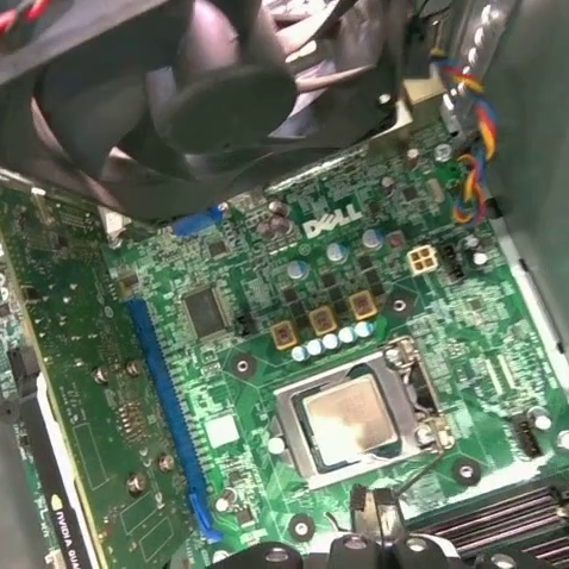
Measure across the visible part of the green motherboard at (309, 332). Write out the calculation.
Physical size ≈ 18.2 cm
Opposite edges: (50, 391), (515, 286)
Apparent size = √((515 − 50)² + (391 − 286)²) = 477 px
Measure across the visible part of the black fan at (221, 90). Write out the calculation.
Physical size ≈ 9.8 cm
Opposite edges: (22, 170), (404, 18)
Apparent size = √((404 − 22)² + (170 − 18)²) = 411 px
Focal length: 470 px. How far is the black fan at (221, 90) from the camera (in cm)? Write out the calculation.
Depth = focal length × physical size / apparent size = 470 × 9.8 / 411 = 11.2 cm
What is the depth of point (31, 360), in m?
0.22
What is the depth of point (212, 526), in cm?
19.8
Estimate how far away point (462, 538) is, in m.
0.20
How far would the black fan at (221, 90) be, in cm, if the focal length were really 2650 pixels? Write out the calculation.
Depth = focal length × physical size / apparent size = 2650 × 9.8 / 411 = 63.2 cm
